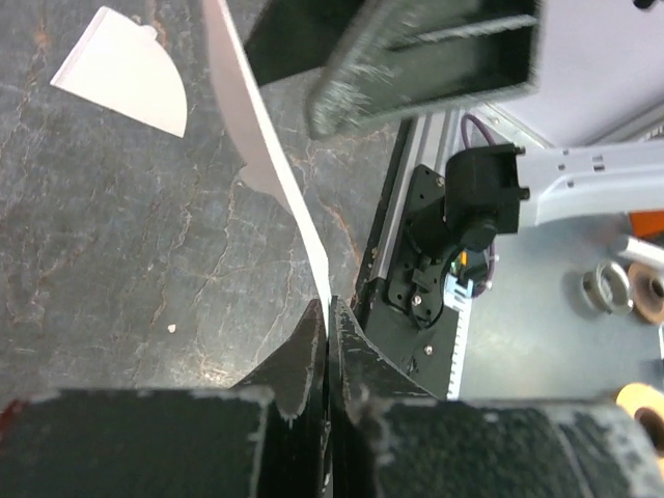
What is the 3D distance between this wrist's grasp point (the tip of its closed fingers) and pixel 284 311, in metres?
0.28

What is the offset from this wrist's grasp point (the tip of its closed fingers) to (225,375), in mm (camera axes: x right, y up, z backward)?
(-89, -88, -230)

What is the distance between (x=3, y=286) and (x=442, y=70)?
0.34 m

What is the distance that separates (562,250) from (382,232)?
31.7 cm

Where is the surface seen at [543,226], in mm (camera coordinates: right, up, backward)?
(311, 33, -657)

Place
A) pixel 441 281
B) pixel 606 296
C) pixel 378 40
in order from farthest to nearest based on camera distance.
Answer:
pixel 606 296 → pixel 441 281 → pixel 378 40

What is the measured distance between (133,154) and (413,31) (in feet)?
1.11

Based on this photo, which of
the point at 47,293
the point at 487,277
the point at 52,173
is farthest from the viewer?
the point at 487,277

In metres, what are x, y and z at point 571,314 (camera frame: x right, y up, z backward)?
(0.331, -0.091, -0.615)

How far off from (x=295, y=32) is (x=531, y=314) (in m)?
0.50

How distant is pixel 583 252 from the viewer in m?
0.68

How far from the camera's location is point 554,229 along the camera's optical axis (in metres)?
0.67

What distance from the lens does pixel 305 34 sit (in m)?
0.22

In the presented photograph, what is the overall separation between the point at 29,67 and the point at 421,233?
40.7cm

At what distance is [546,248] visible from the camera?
2.105 ft

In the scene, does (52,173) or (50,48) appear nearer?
(52,173)

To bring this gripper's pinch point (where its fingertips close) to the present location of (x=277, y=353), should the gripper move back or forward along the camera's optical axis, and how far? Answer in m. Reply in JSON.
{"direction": "back", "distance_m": 0.053}

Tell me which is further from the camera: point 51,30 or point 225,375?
point 51,30

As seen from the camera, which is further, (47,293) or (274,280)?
(274,280)

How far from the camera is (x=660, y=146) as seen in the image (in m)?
0.38

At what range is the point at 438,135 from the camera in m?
0.62

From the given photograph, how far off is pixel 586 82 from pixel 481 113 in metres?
0.15

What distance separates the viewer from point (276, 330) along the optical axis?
0.41 meters

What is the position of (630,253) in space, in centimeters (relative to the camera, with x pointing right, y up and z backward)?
(46.7, -0.7, -69.3)

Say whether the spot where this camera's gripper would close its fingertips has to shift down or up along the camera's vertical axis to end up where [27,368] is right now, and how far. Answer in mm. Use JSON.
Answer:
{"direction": "down", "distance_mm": 66}

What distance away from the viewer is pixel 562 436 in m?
0.03

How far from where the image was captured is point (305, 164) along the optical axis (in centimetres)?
49.8
